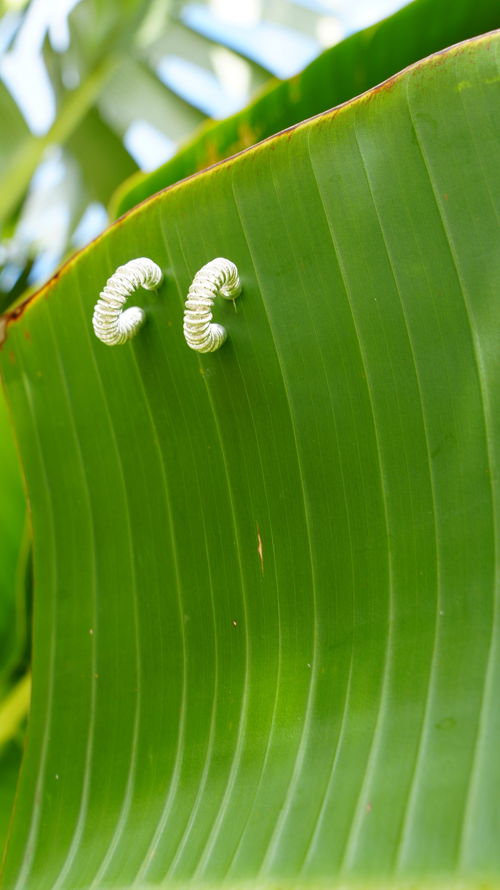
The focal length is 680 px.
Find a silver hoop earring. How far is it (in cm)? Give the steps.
Pixel: (204, 302)
Endpoints: (197, 352), (223, 257)
Apparent size = sqrt((223 - 197)^2 + (352 - 257)^2) = 98 px
Real size: about 2.3 cm
Distance from the camera = focal length * real size / apparent size = 680 * 2.3 / 98 = 16.0 cm
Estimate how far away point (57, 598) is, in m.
0.197
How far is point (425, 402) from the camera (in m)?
0.155
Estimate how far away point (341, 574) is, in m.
0.162
